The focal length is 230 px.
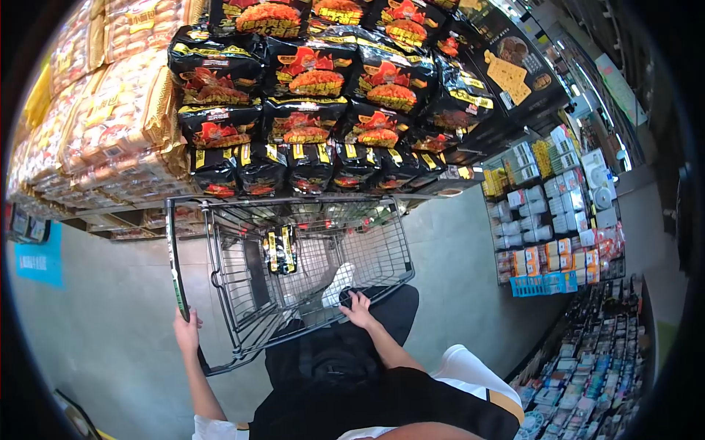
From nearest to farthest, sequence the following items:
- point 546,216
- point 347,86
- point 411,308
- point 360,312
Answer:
point 347,86 < point 360,312 < point 411,308 < point 546,216

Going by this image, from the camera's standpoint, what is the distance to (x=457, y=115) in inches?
19.76

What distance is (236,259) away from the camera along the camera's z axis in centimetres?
129.3

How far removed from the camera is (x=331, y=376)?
0.39 m

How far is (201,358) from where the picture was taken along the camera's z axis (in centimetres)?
40.6

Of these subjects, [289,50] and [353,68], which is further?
[353,68]

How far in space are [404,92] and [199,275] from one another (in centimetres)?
149.0

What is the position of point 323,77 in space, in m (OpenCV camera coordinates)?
(-0.054, -0.293, 0.397)

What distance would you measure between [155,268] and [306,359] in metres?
1.39

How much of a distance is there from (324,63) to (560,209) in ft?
7.53

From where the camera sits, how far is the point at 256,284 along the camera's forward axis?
2.563 ft

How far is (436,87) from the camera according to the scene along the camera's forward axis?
1.404ft

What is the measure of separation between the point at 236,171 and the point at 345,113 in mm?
307

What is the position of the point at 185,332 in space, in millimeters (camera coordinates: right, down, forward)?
(-395, 270, 384)

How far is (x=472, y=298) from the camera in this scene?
2006 millimetres

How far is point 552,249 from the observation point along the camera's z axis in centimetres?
147.9

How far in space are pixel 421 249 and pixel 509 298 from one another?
1.46 meters

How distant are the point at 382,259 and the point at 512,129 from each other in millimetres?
839

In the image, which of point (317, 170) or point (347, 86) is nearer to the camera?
point (347, 86)

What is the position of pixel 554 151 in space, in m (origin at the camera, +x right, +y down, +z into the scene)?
(1.880, -0.624, 1.367)

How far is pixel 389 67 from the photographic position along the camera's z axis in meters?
0.39

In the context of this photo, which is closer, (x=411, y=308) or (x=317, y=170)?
(x=317, y=170)

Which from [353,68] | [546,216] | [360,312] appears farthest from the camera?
[546,216]
